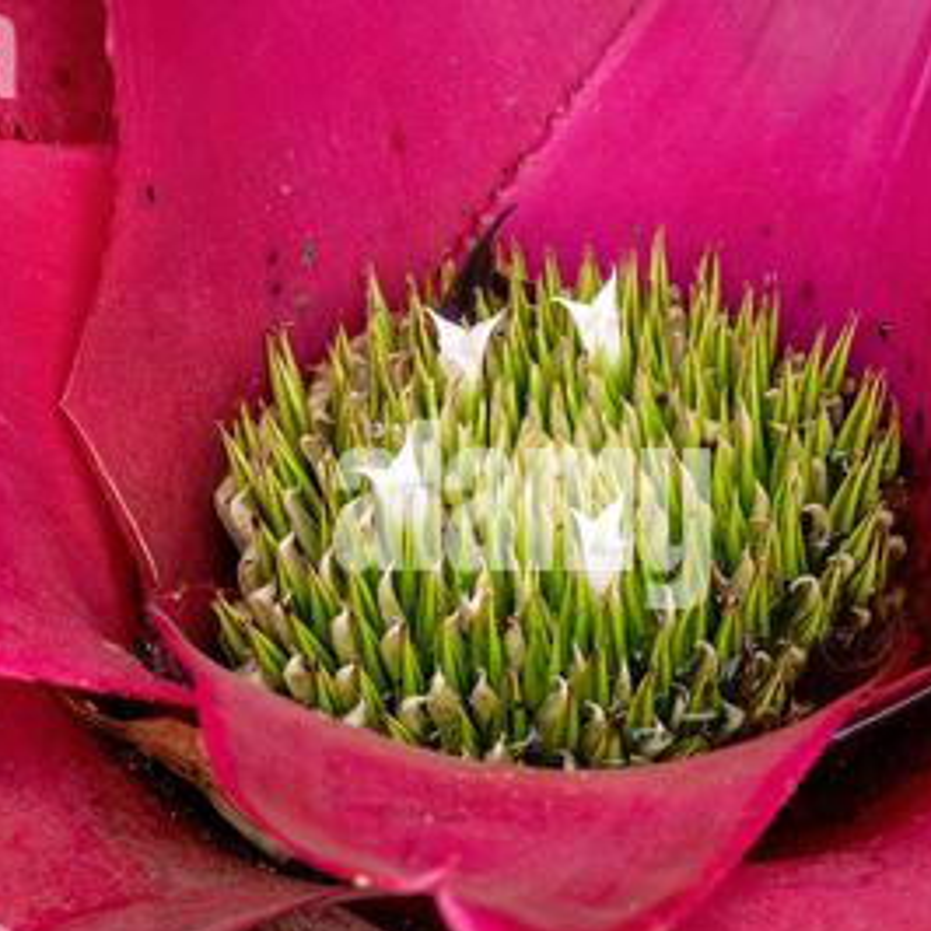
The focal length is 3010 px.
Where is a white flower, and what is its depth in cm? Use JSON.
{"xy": [400, 488], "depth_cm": 35.8}
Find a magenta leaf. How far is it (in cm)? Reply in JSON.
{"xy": [498, 820], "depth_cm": 28.3}
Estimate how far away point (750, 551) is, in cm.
36.1
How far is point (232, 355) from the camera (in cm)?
37.7
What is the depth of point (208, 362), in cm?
37.2
